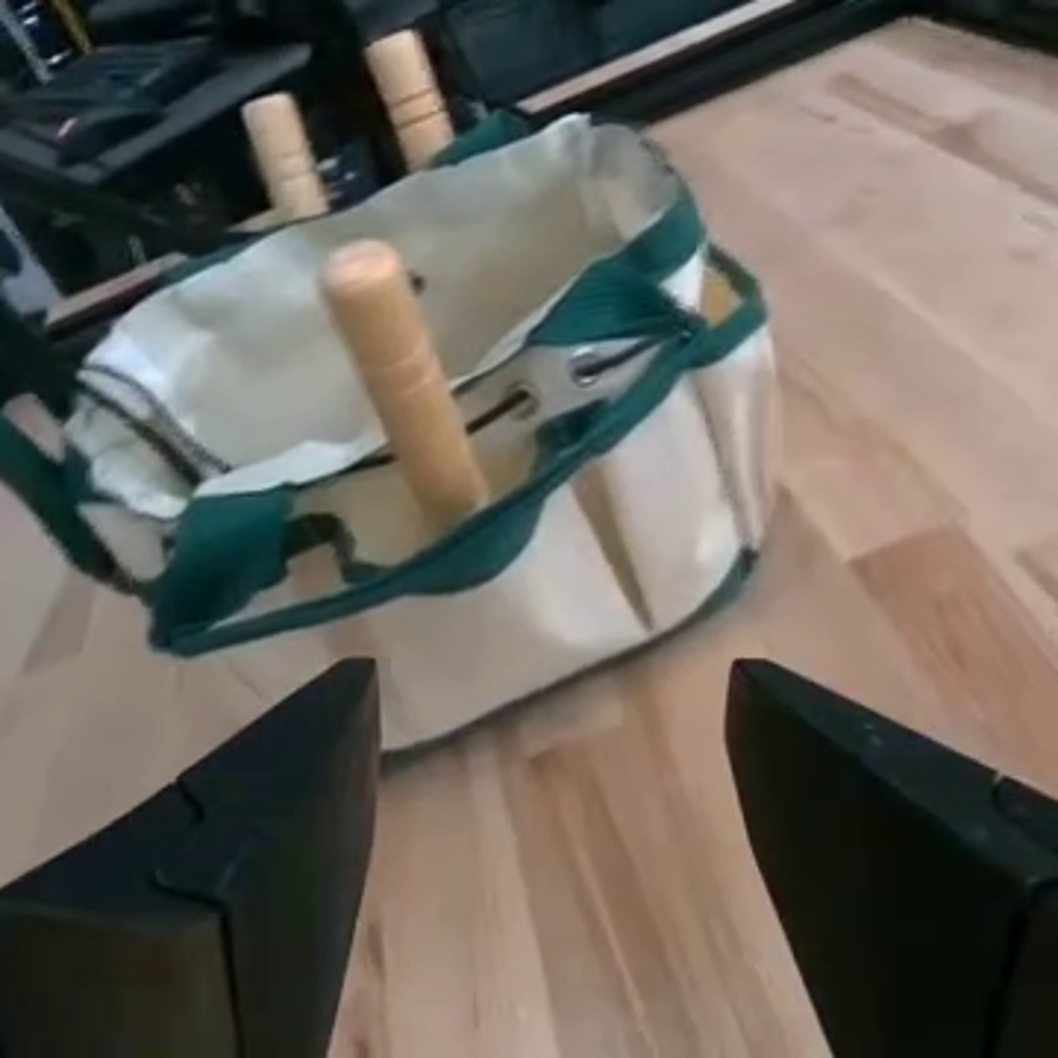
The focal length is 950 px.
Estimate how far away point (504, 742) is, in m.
0.317
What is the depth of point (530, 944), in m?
0.261
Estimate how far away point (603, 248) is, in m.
0.321
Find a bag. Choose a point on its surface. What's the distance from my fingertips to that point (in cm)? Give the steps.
Where the fingertips would meet: at (572, 692), depth: about 10.9 cm
Bag: at (221, 501), depth: about 23.1 cm
Ahead = object depth - fingertip depth = 23.1 - 10.9 = 12.2 cm
Right of the fingertips: about -7.4 cm
Down from the fingertips: about -2.6 cm
Total distance = sqrt(ahead^2 + right^2 + down^2) = sqrt(12.2^2 + (-7.4)^2 + (-2.6)^2) = 14.5 cm
